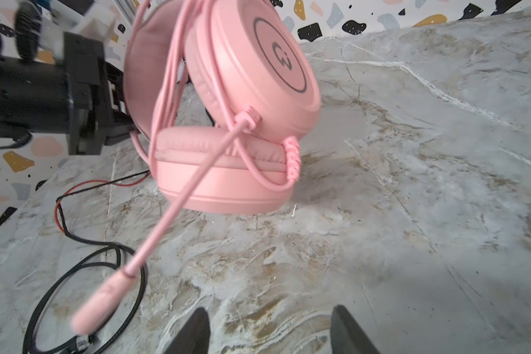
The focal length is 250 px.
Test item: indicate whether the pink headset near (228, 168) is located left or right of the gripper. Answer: Left, as far as I can tell.
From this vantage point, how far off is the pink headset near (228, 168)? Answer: Looks like 0.135 m.
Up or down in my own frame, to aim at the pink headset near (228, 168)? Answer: Nudge it up.
